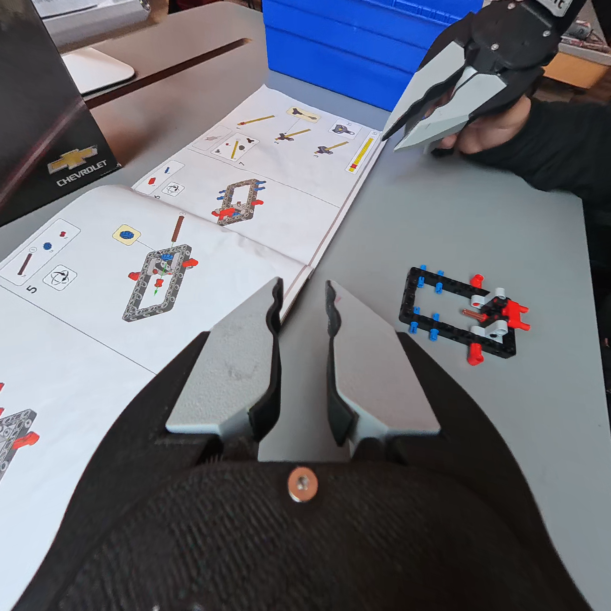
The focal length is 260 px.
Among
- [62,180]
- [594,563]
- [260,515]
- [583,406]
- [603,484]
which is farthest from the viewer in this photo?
[62,180]

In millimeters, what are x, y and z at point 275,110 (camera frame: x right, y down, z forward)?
(-40, -262, 344)

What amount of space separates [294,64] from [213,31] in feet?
0.695

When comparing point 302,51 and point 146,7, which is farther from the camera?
point 302,51

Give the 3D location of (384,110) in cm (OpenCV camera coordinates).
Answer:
(12.1, -29.8, 39.3)

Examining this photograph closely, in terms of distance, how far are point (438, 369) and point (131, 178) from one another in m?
0.312

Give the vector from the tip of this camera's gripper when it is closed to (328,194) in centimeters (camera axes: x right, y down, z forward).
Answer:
(2.5, -10.2, 11.8)

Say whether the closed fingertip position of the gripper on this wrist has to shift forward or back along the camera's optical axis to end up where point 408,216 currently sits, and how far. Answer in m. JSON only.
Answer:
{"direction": "forward", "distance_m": 0.123}

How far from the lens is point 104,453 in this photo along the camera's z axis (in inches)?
2.29

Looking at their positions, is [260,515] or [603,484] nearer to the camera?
[260,515]

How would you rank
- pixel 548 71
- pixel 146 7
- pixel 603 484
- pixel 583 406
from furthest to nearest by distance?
pixel 548 71
pixel 146 7
pixel 583 406
pixel 603 484

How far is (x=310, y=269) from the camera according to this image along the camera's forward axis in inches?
8.31

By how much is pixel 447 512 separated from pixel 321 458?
122 mm

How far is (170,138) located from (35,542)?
1.147 ft

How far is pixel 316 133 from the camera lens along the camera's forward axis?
33.0 centimetres

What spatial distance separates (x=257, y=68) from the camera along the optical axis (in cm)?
41.3

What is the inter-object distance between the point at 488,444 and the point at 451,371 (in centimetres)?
14.8

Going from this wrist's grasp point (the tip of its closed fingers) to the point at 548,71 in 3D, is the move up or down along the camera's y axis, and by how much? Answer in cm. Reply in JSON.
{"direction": "up", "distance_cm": 38.7}

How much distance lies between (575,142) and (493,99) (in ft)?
0.523

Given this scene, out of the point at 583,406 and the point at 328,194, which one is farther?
the point at 328,194

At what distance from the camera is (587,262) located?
10.70 inches

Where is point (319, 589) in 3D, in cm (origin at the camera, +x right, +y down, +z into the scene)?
(0.2, 4.2, 3.8)

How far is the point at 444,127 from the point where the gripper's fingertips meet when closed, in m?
0.205

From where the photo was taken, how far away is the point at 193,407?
68 mm

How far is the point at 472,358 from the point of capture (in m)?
0.192

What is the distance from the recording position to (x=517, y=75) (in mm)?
221

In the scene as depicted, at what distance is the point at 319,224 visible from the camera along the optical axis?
9.73 inches
